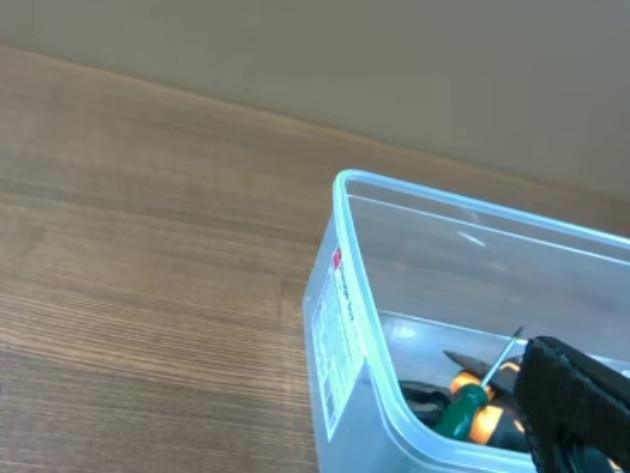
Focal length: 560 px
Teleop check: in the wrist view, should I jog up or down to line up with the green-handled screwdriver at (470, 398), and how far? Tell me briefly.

17.6 cm down.

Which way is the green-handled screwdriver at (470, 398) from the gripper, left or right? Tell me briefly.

Should be right.

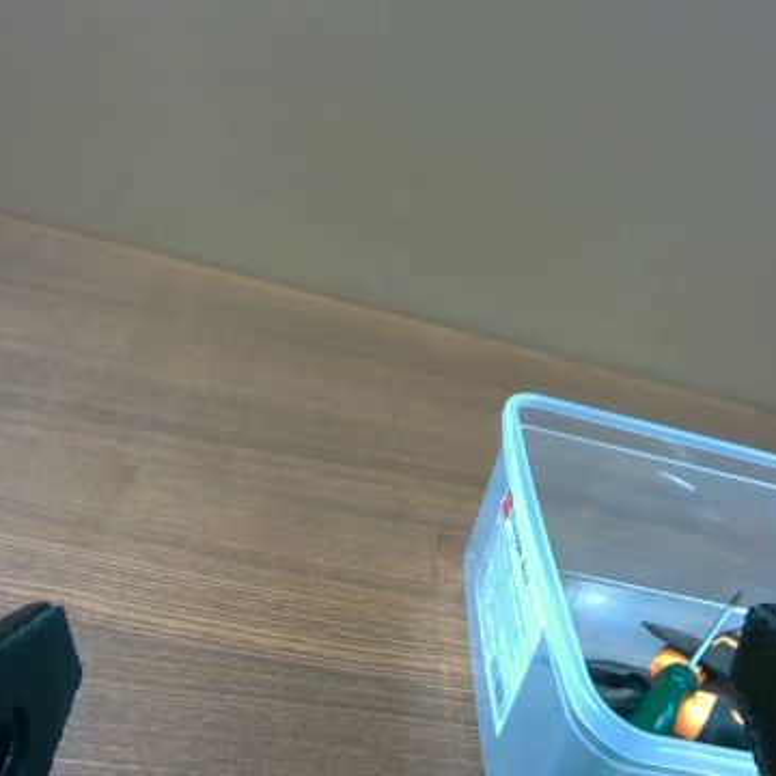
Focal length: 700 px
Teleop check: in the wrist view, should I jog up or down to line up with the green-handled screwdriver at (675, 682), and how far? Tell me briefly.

17.7 cm down.

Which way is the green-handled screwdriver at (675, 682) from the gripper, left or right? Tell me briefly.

Should be right.

